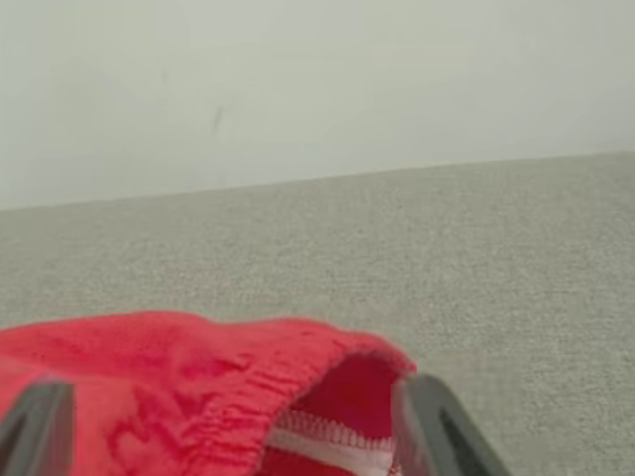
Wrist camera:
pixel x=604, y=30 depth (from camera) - 559 millimetres
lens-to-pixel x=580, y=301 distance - 295 millimetres
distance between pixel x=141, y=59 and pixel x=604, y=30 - 312 millimetres
